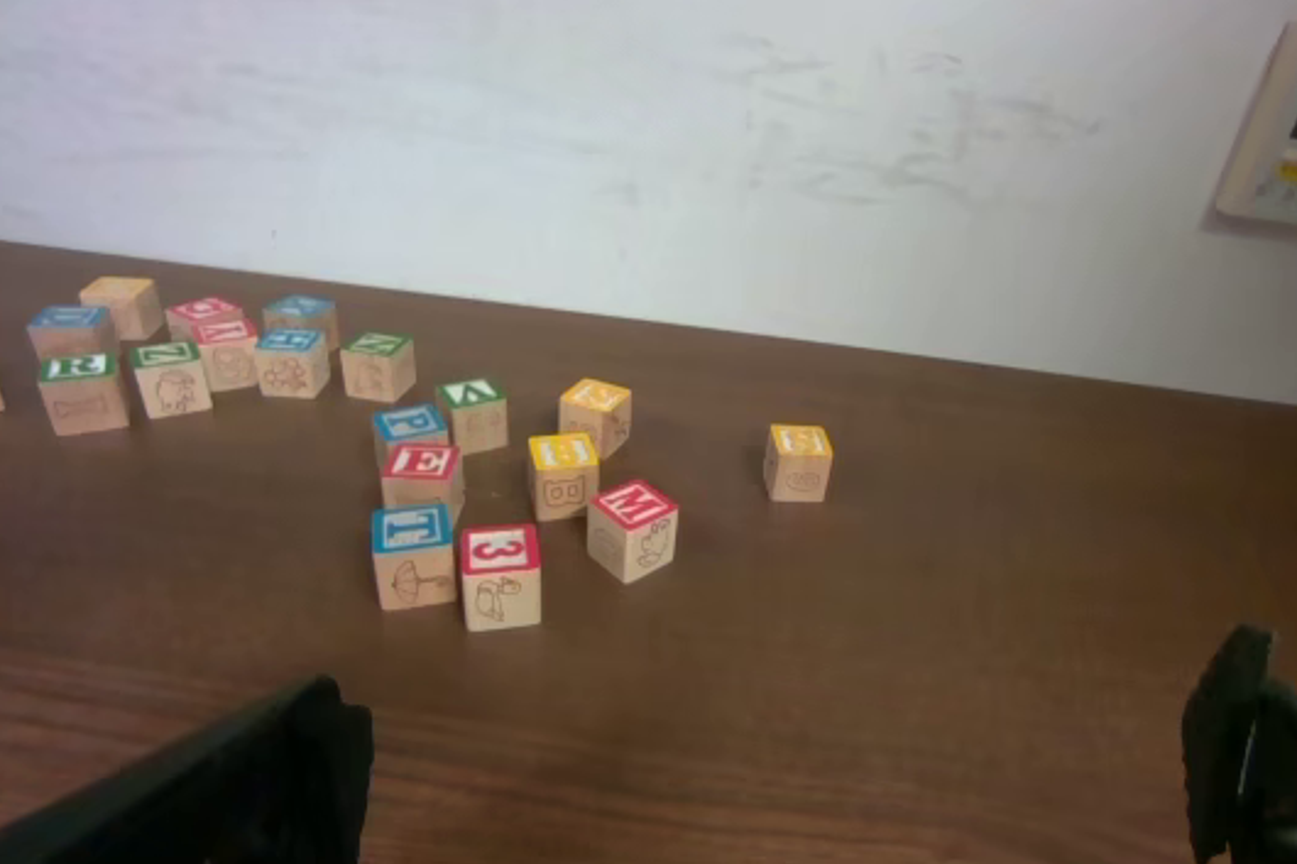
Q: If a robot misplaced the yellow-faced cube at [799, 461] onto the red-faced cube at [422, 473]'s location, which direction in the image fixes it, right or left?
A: right
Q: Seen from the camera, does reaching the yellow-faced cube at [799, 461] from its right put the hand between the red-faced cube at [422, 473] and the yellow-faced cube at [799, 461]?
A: no
